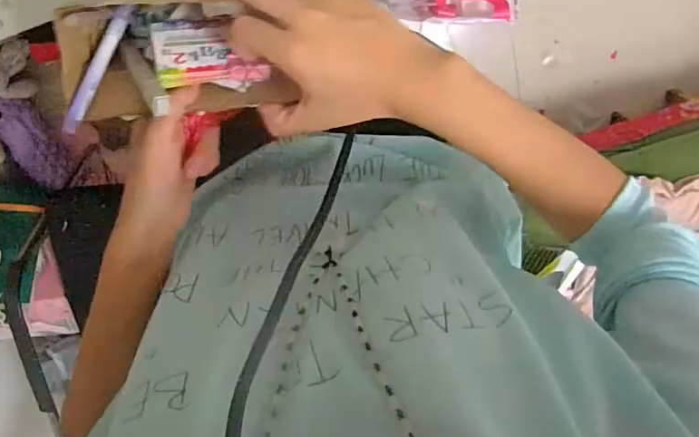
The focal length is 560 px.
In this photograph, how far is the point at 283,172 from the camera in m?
0.428

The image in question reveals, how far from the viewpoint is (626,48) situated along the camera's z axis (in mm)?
1209

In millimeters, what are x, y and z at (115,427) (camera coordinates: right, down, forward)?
(-108, 104, 238)

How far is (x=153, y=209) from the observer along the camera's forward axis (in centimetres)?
33.5

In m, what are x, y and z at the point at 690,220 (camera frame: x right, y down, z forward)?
(0.691, 0.021, 0.970)

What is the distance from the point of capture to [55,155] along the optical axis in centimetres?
110.1

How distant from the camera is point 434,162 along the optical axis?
16.96 inches

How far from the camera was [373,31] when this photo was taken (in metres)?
0.306

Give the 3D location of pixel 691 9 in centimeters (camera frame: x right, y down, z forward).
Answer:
(92.1, -50.7, 118.5)

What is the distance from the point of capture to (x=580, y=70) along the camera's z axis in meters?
1.236

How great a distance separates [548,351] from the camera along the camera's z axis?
23.3 cm

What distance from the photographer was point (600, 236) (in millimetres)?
320
